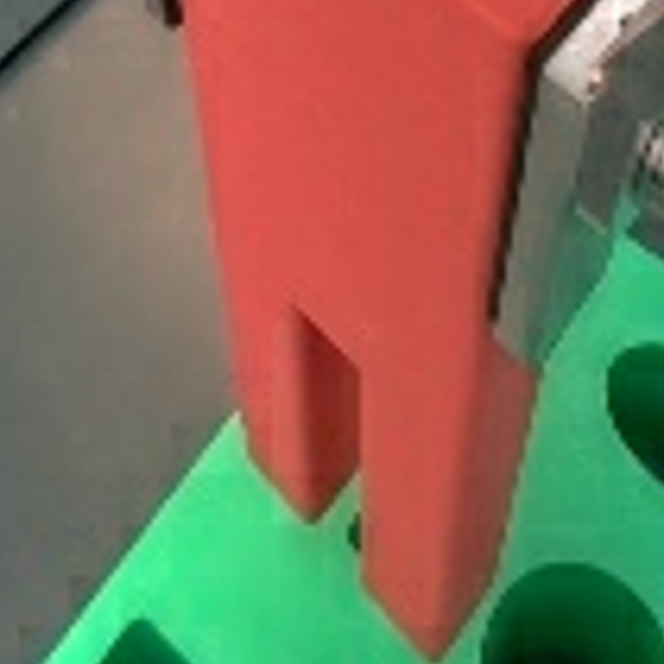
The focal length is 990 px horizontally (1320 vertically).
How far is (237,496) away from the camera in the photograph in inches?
11.92

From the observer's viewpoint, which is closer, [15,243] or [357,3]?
[357,3]

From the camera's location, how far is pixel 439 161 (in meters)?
0.12

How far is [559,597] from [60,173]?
262 millimetres

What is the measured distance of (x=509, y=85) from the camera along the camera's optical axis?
109mm

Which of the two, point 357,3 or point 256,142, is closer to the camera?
point 357,3

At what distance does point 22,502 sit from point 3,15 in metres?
0.20

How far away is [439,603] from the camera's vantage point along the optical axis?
0.21 m

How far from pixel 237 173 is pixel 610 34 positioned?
0.257 feet

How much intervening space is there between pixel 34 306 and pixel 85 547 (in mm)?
90

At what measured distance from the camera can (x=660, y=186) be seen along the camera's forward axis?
0.11m

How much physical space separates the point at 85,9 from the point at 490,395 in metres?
0.38

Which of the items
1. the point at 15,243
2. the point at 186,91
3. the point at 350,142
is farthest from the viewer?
the point at 186,91

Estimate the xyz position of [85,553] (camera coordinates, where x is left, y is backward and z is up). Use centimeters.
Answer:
(8.9, -35.3, -6.0)

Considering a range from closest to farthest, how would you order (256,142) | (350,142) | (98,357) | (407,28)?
(407,28)
(350,142)
(256,142)
(98,357)

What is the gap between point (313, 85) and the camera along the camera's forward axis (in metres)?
0.14

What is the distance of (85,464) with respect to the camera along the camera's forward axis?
36.9 cm

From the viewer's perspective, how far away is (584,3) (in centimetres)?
10.6

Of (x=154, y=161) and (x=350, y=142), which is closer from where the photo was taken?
(x=350, y=142)

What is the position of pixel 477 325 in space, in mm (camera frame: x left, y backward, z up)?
(-20, -140, 1)

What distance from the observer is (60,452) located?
14.69 inches

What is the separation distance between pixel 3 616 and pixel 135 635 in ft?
0.26

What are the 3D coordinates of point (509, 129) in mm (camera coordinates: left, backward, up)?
(-20, -113, 17)
